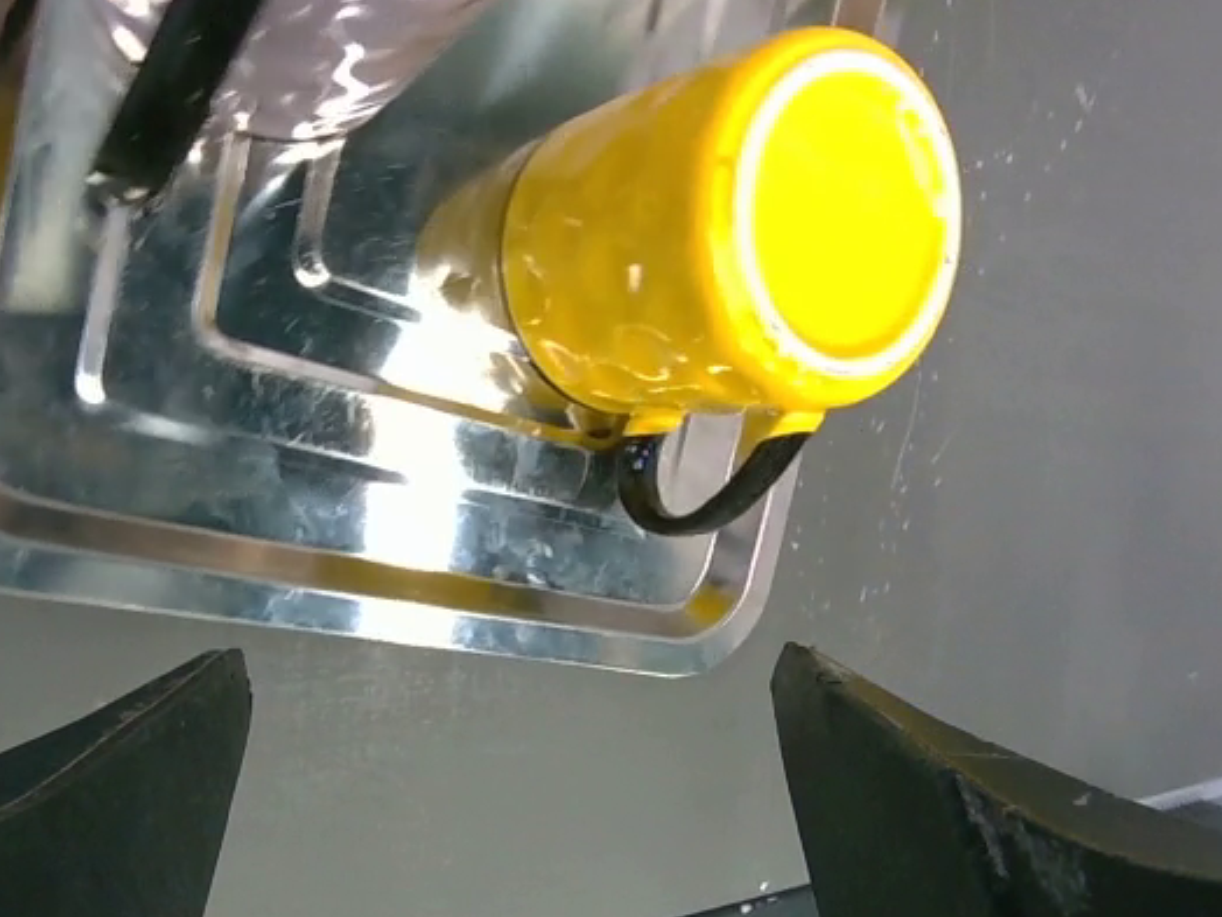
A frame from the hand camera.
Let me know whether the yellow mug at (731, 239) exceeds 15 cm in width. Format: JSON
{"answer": false}
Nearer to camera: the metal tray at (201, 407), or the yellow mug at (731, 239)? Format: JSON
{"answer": "yellow mug"}
